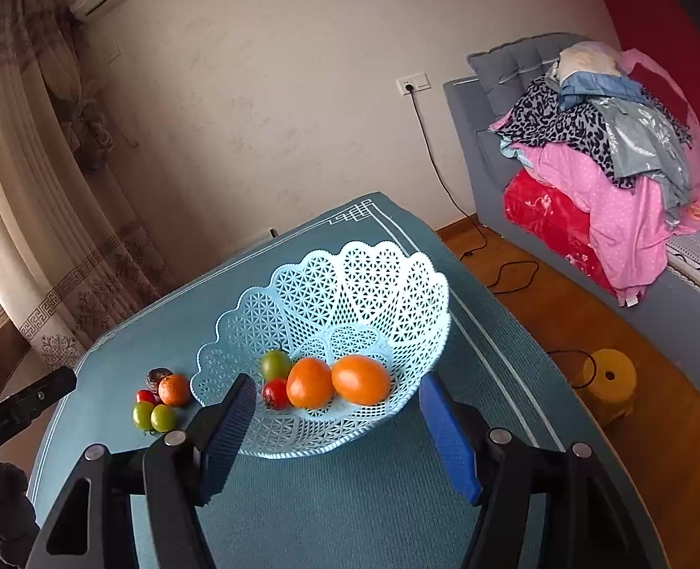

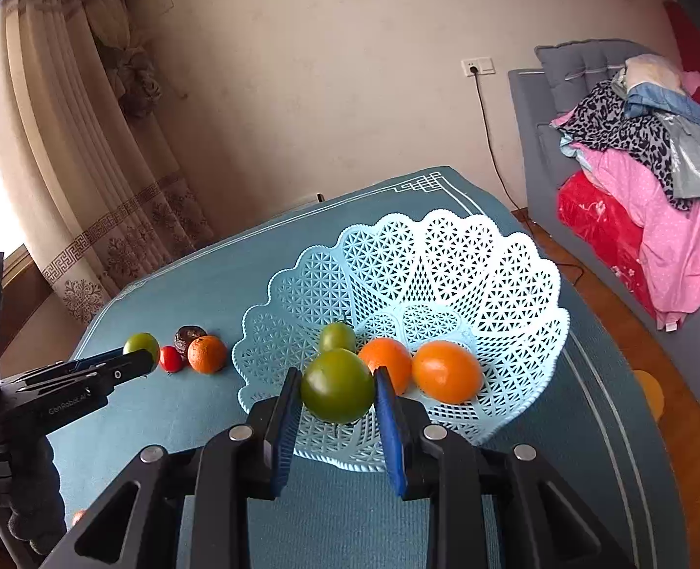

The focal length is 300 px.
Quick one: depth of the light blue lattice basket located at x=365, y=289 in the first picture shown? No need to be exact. 0.29 metres
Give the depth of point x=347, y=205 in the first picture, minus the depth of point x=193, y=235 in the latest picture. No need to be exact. -0.78 metres
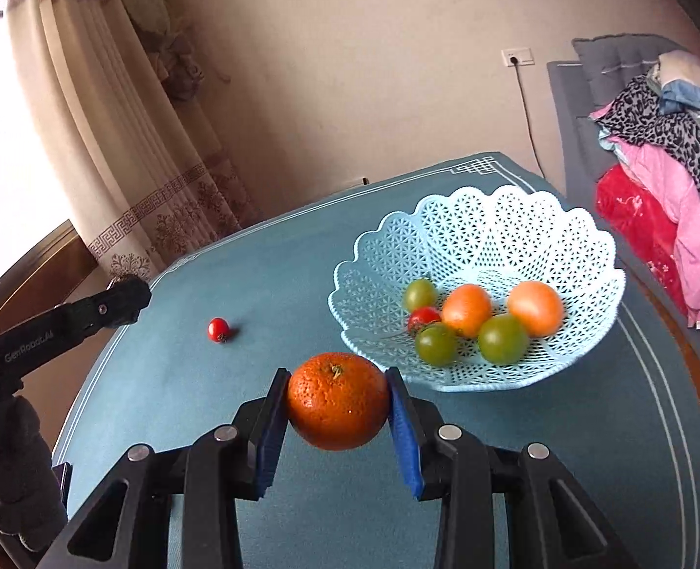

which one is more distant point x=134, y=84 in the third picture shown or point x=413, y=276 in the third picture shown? Point x=134, y=84 in the third picture shown
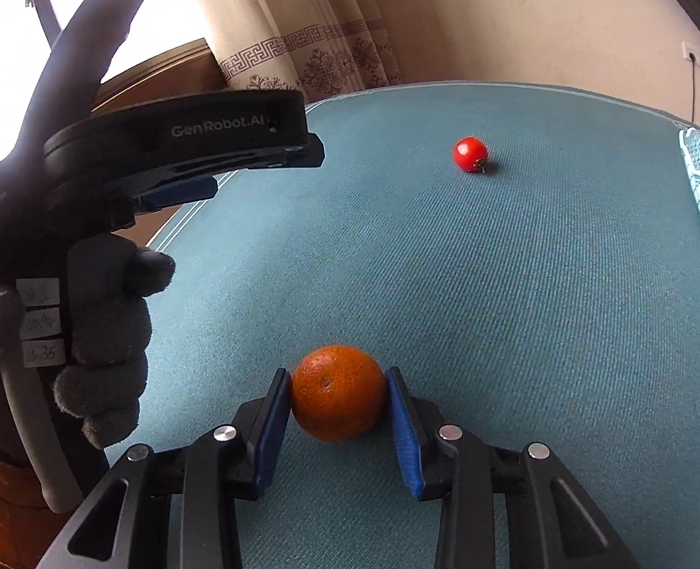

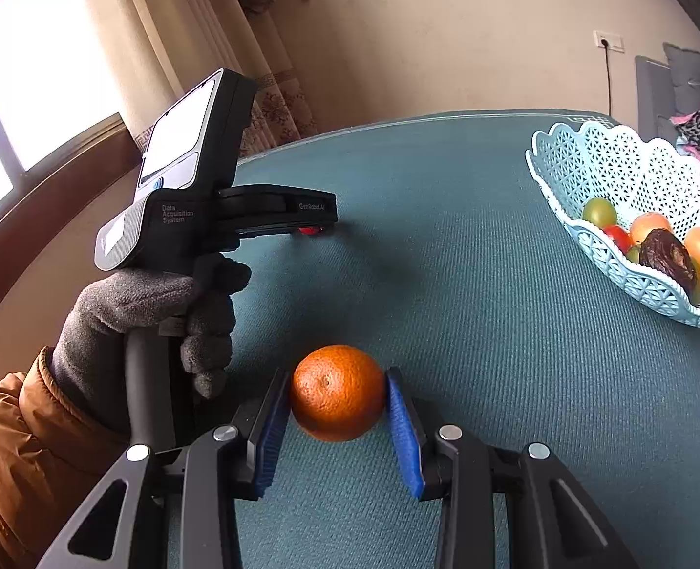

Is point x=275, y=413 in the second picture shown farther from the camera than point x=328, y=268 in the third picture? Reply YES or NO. NO
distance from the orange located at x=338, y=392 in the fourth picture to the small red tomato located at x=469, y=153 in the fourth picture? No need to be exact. 0.20 metres
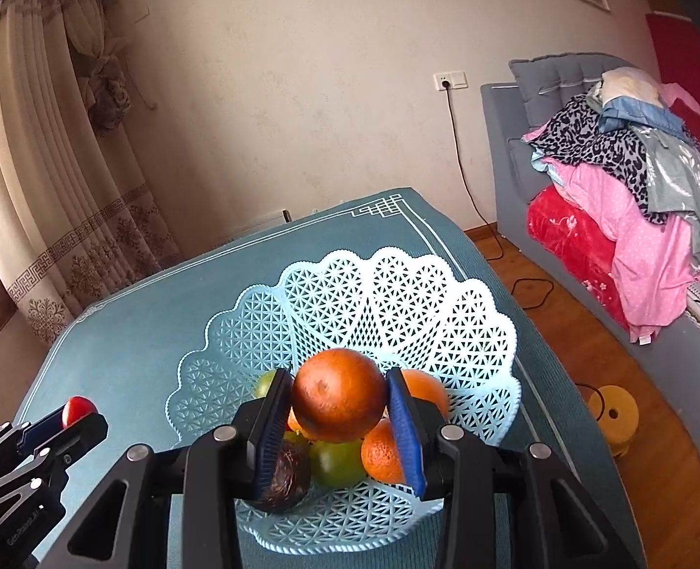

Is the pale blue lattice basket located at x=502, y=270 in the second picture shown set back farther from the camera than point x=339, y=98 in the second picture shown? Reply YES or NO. NO
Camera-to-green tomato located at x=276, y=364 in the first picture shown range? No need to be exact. 0.25 metres
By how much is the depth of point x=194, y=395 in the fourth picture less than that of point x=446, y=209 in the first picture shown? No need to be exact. 1.50 metres
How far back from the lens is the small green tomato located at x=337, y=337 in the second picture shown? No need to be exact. 0.22 metres
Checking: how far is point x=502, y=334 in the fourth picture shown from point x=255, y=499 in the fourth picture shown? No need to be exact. 0.12 metres
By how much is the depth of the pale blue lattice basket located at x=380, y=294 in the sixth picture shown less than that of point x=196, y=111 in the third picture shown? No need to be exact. 0.90 metres
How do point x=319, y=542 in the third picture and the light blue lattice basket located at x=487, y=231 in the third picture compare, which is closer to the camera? Point x=319, y=542 in the third picture
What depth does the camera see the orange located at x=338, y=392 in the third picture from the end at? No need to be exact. 0.10 metres
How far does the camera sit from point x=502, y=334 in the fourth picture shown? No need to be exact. 0.13 metres
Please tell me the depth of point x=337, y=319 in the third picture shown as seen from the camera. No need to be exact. 0.20 metres
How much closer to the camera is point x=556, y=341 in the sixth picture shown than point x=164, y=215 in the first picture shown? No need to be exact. 0.33 metres
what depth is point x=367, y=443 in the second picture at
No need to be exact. 0.15 metres
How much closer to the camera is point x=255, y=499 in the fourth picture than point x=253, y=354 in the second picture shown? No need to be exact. 0.14 metres
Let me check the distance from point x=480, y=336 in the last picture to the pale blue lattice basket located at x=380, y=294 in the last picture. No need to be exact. 0.09 metres
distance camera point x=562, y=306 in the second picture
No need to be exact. 0.20 metres
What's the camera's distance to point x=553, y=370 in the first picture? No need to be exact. 0.18 metres
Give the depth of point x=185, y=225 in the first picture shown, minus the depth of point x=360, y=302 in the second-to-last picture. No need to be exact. 1.16 metres
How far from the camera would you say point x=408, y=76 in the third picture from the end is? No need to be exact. 1.18 metres
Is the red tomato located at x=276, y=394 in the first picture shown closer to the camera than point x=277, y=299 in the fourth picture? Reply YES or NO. NO
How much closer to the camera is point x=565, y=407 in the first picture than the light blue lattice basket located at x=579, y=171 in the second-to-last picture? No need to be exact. 0.03 metres
